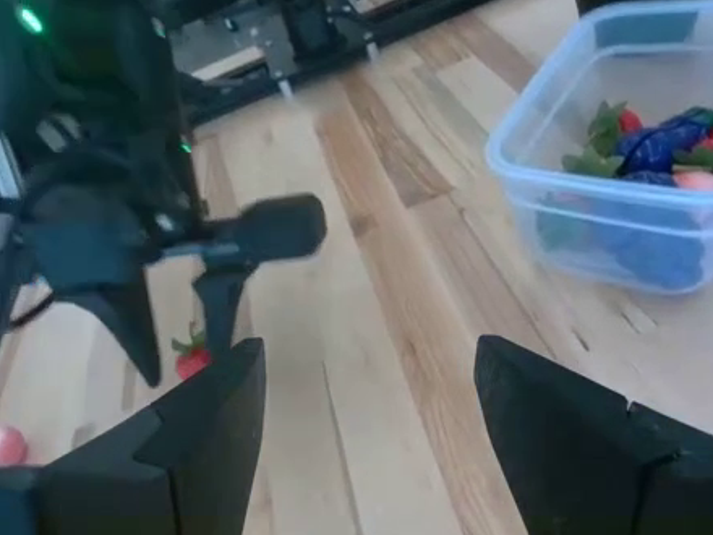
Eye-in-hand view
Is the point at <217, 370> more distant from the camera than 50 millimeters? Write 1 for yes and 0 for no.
1
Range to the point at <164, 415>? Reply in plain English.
The z-distance from the camera to the point at <164, 415> is 69 millimeters.
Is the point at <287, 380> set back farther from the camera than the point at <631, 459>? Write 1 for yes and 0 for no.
1
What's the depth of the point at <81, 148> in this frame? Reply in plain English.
The camera sees the point at <81, 148> at a depth of 228 millimeters.
